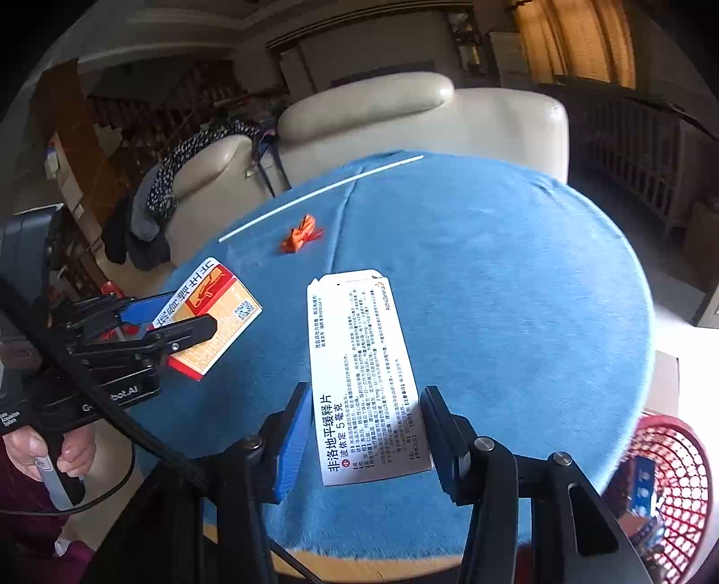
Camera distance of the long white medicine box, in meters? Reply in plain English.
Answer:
That's 0.122 m.
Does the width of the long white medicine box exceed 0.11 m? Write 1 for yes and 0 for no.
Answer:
0
